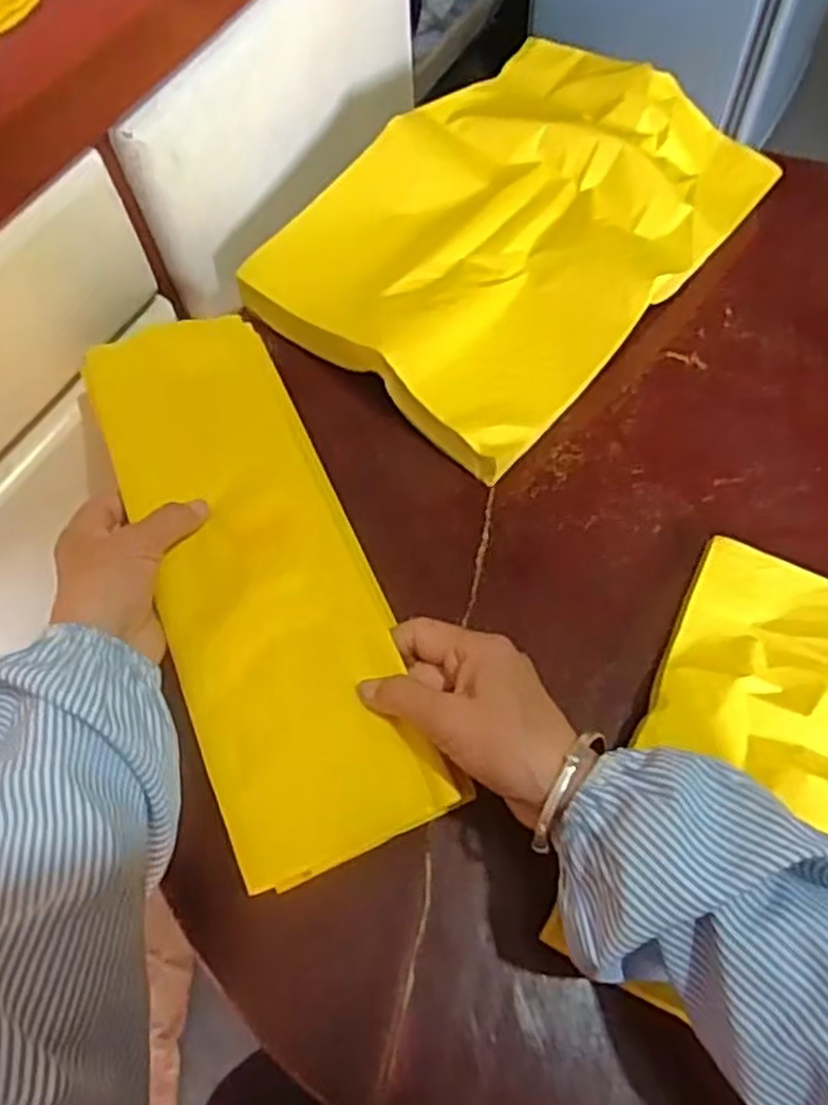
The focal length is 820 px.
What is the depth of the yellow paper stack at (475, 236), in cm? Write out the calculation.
Opposite edges: (650, 65), (362, 373)
Actual size ≈ 32.3 cm
Size in pixels = √((650 - 362)² + (373 - 65)²) = 422 px
Distance from the camera = focal length · actual size / size in pixels = 820 · 32.3 / 422 = 62.8 cm
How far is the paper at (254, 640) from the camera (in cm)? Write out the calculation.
Opposite edges: (140, 329), (367, 853)
Actual size ≈ 33.0 cm
Size in pixels = √((367 - 140)² + (853 - 329)²) = 571 px
Distance from the camera = focal length · actual size / size in pixels = 820 · 33.0 / 571 = 47.4 cm
